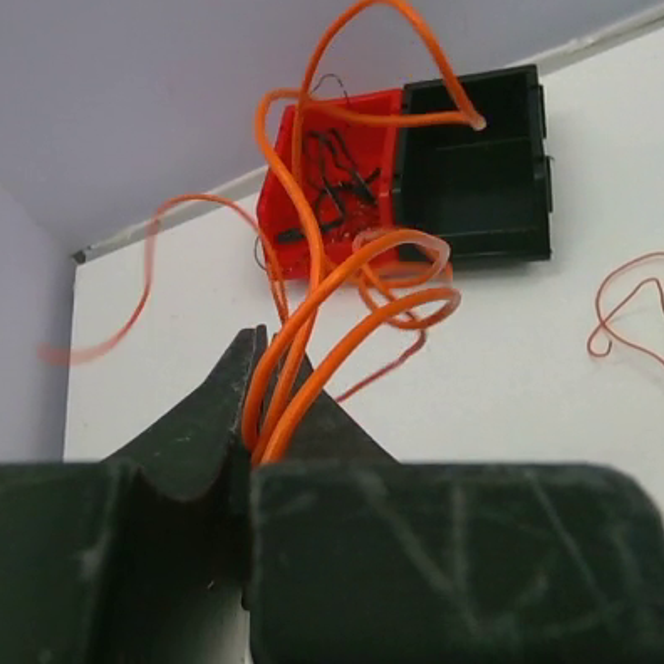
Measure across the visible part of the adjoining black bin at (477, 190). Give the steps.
Real size: about 12.0 cm
Edges: (394, 170), (548, 161)
Size in the image = sqrt((548 - 394)^2 + (170 - 161)^2) = 154 px
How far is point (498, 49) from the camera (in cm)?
69.7
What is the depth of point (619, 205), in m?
0.542
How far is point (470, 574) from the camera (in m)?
0.030
